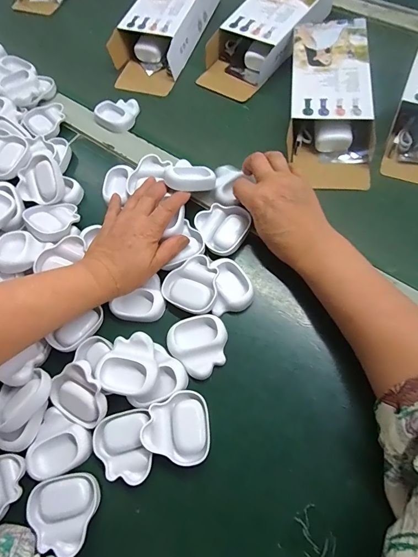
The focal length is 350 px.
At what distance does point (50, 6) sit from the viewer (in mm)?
668

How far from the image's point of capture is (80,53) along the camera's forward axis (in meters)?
0.815

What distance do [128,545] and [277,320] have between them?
0.820 ft

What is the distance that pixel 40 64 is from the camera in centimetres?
79.8

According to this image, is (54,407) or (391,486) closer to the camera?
(391,486)

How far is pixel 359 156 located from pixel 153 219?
0.275 meters

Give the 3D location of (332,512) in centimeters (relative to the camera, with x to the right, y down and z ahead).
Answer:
(10.6, 20.1, 30.3)

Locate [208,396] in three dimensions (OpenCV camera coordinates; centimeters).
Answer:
(0.0, 11.9, 35.6)

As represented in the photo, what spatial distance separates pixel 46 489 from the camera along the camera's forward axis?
12.91 inches

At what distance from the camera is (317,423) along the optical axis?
1.086 ft

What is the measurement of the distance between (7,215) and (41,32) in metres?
0.584

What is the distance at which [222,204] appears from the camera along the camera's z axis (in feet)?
1.407

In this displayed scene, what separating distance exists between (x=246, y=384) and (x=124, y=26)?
1.783 ft

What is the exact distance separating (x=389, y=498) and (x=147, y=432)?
0.696 ft

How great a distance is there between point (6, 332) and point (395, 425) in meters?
0.329

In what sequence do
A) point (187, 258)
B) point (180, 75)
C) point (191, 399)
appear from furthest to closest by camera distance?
point (180, 75) > point (187, 258) > point (191, 399)

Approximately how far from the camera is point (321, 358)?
1.166 ft

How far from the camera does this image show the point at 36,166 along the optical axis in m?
0.451

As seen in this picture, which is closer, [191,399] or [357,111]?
[191,399]

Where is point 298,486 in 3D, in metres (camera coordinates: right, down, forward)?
(0.080, 0.185, 0.315)

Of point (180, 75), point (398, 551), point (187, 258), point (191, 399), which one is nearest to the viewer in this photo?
point (398, 551)

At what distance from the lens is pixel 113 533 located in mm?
317

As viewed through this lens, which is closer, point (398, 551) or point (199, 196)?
point (398, 551)
